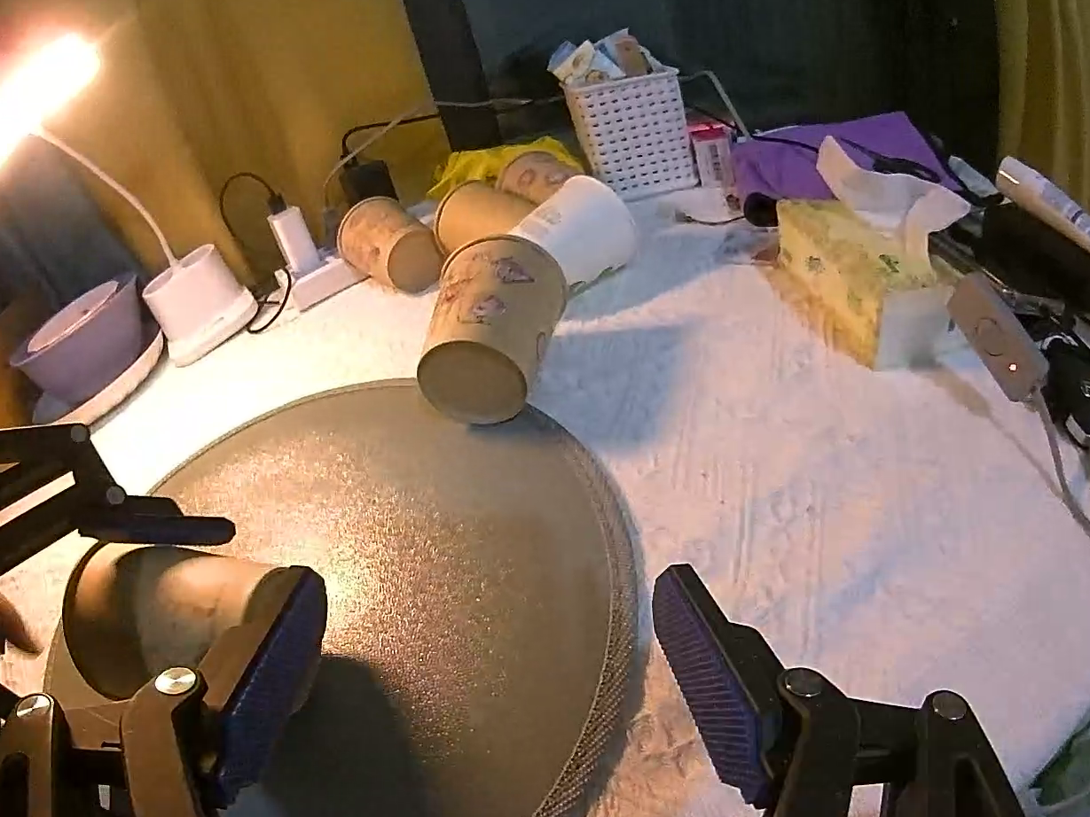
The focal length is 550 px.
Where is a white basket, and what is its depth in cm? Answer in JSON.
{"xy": [631, 128], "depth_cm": 41.3}
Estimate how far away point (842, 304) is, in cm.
22.9
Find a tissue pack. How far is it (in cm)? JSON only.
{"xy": [883, 295], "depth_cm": 19.5}
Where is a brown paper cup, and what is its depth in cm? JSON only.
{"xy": [498, 307], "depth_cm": 24.7}
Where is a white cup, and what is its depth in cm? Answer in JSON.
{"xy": [583, 228], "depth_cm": 31.1}
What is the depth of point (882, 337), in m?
0.208
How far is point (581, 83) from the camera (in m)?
0.407
